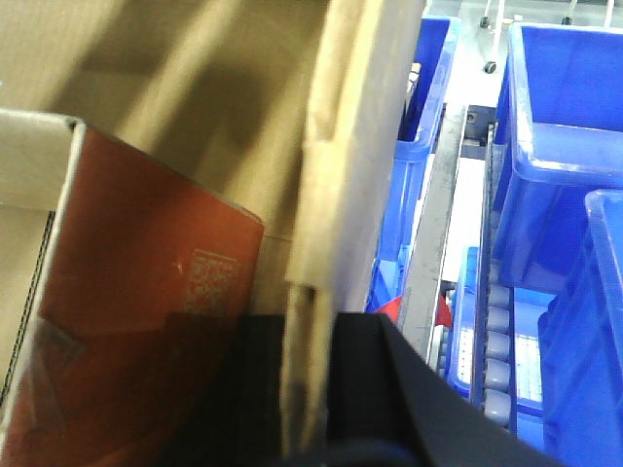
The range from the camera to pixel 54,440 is 4.5in.
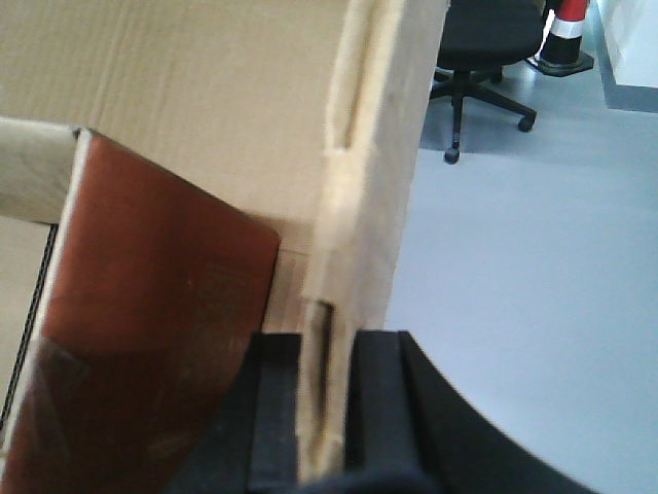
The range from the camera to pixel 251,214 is 11.5in.
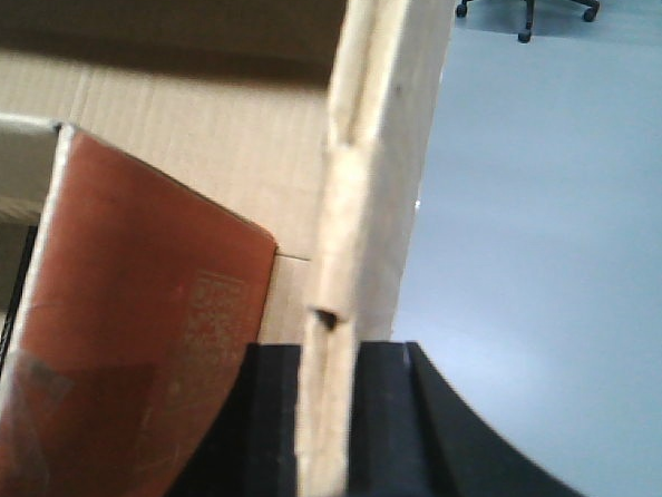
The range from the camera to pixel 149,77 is 11.8in.
